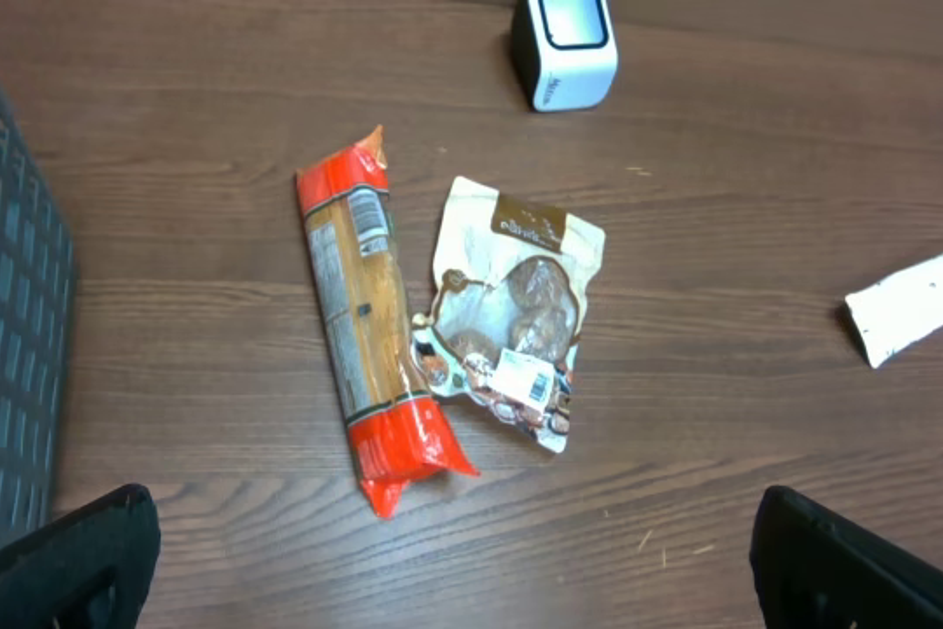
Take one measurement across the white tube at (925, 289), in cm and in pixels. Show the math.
Real size ≈ 6.5 cm
Edges: (914, 266), (942, 326)
Size in the image = √((942 − 914)² + (326 − 266)²) = 66 px
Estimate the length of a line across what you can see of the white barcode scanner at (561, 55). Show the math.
Real size ≈ 11.1 cm
Edges: (512, 55), (617, 55)
Size in the image = 617 − 512 = 105 px
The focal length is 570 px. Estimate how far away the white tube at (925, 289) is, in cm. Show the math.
Distance from the camera = focal length × real size / size in the image = 570 × 6.5 / 66 = 56.1 cm
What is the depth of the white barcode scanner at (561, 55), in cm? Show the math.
Distance from the camera = focal length × real size / size in the image = 570 × 11.1 / 105 = 60.3 cm
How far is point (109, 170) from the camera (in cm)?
48.9
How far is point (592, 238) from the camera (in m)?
0.541
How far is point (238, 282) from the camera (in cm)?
46.9
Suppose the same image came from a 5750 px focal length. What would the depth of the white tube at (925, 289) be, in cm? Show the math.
Distance from the camera = focal length × real size / size in the image = 5750 × 6.5 / 66 = 566.3 cm
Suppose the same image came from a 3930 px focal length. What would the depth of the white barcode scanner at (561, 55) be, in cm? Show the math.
Distance from the camera = focal length × real size / size in the image = 3930 × 11.1 / 105 = 415.5 cm
